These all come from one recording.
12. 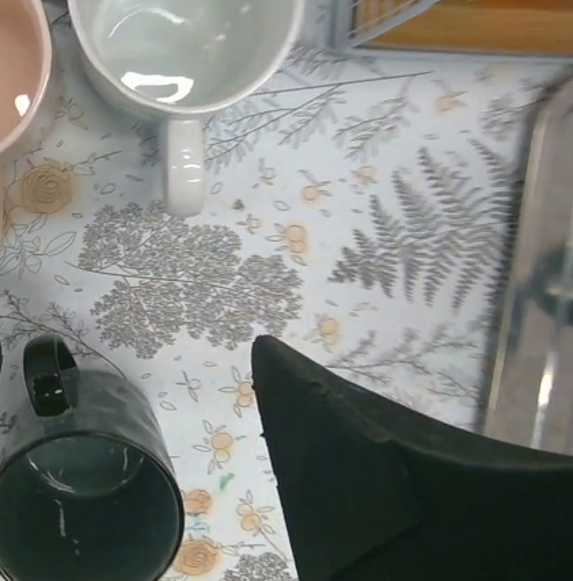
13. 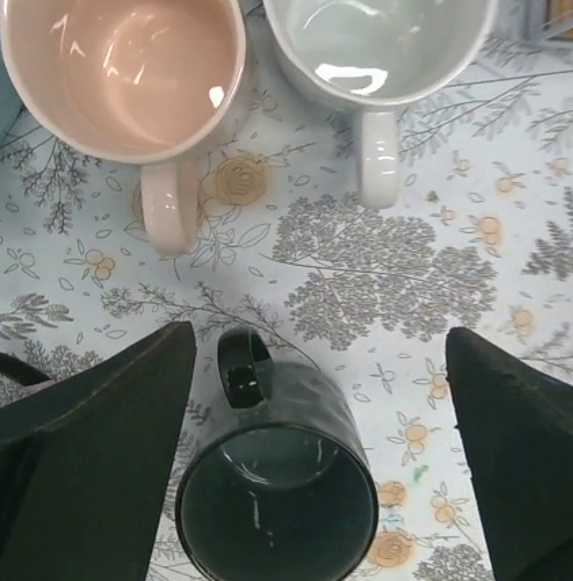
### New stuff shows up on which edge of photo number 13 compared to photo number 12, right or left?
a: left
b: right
a

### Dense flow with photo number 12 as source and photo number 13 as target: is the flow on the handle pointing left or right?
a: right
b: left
a

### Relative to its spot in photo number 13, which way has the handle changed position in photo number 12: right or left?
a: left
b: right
a

